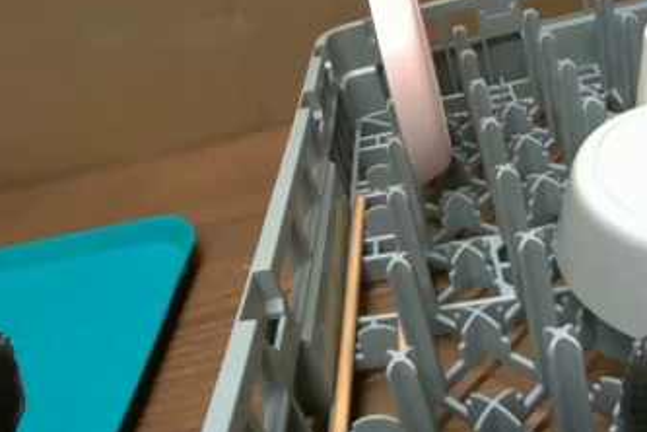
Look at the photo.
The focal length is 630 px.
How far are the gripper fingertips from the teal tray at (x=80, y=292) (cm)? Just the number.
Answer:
43.0
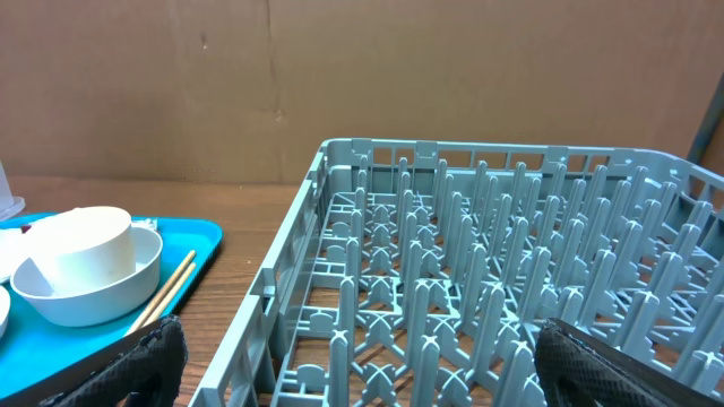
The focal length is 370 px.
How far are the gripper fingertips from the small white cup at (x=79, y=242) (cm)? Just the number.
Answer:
31.5
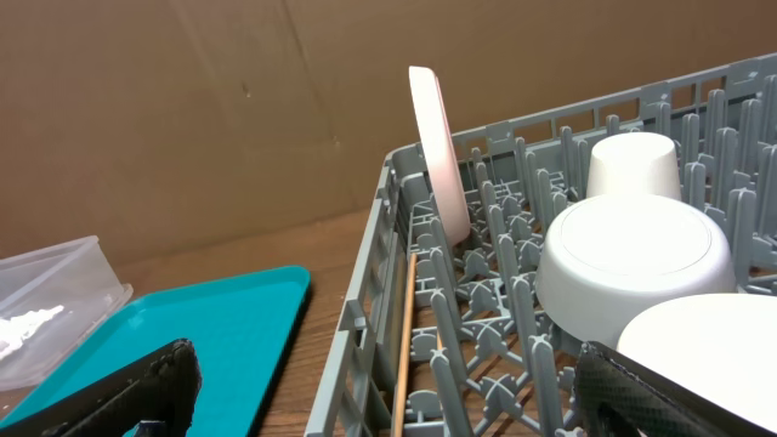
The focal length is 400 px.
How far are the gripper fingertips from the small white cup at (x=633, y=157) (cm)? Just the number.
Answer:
28.5
